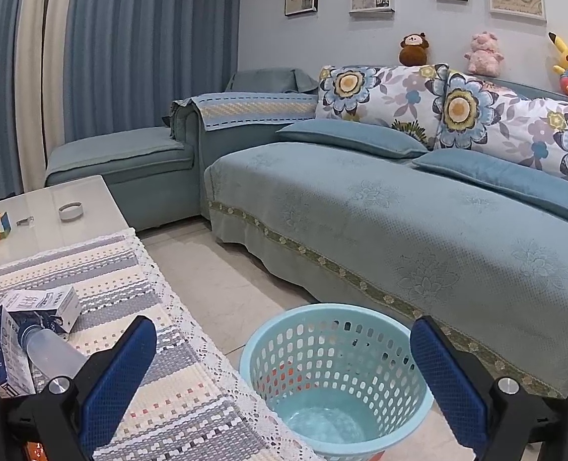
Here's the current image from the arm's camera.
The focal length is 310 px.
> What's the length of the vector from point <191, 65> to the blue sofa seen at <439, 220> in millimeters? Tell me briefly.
2310 mm
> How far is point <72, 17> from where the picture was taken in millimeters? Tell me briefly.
1432 mm or so.
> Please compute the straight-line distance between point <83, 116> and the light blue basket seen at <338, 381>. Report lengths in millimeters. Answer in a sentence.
I'd say 2292 mm.
